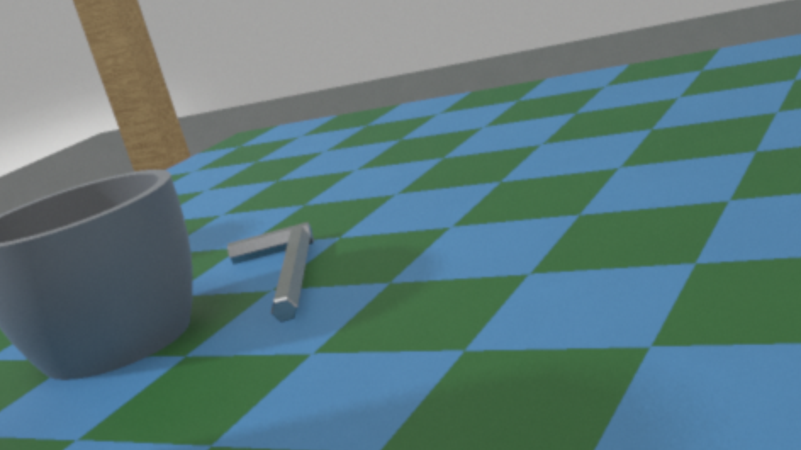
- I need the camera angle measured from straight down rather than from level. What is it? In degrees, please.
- 74°
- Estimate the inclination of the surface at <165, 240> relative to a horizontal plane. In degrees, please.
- 85°
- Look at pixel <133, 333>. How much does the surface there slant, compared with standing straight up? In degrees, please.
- 20°
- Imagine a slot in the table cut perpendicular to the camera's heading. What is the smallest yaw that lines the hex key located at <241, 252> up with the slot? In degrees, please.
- 88°
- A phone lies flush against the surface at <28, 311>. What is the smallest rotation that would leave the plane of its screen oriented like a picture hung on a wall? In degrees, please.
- 8°
